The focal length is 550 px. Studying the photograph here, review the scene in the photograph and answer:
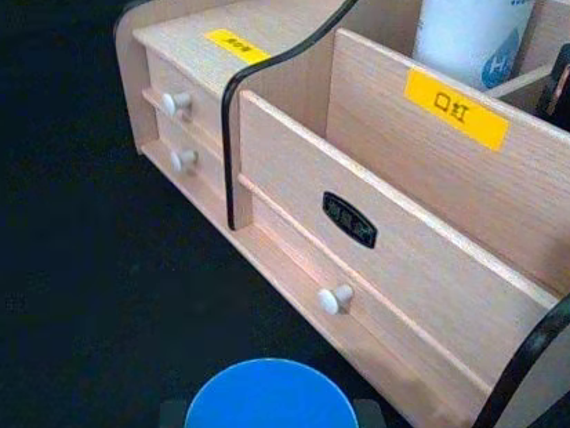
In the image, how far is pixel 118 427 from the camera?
220 mm

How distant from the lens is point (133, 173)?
35.5cm

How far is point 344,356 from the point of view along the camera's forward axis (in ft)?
0.797

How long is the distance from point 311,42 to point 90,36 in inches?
13.19

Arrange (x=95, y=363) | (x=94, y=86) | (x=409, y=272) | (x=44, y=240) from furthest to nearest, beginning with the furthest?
(x=94, y=86) → (x=44, y=240) → (x=95, y=363) → (x=409, y=272)

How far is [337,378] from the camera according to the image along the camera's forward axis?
24.3 centimetres

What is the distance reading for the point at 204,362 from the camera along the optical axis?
24.7 cm

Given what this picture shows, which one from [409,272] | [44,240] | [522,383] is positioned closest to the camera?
[522,383]

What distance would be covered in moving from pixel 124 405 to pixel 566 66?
0.717 feet

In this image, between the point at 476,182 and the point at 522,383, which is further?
the point at 476,182

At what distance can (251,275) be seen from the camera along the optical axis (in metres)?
0.290

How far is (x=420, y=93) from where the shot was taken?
240 mm

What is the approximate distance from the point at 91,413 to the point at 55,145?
0.219 m

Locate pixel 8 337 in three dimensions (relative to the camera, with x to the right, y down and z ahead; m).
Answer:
(-0.135, 0.060, 0.252)

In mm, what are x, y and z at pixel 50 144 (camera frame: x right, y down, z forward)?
(-167, -50, 378)

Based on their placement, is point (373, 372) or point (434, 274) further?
point (373, 372)

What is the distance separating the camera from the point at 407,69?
0.240m

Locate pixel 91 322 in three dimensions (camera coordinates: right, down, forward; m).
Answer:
(-0.096, 0.054, 0.261)

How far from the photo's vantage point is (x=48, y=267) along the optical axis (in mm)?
288

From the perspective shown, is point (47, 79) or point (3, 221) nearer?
point (3, 221)

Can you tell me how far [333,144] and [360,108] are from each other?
0.033m

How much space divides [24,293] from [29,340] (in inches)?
1.29

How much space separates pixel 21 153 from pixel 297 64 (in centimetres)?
21.8
